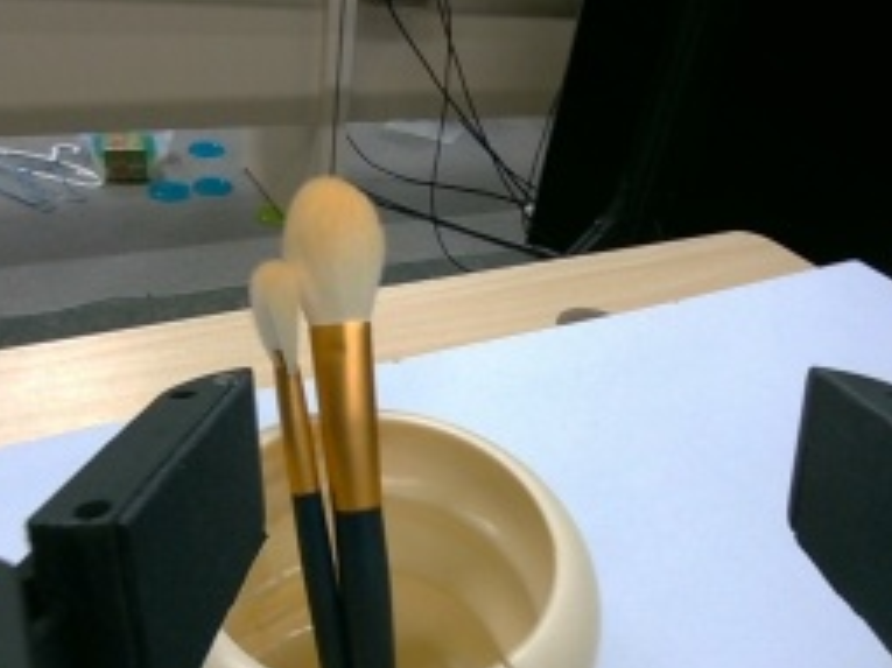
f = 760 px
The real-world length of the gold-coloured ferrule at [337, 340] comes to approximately 44mm.
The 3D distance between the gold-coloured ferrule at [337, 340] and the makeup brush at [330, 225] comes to 27mm.
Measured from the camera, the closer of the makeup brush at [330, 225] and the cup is the makeup brush.
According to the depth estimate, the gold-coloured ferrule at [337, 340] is 181mm from the camera.
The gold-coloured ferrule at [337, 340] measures 13mm across.
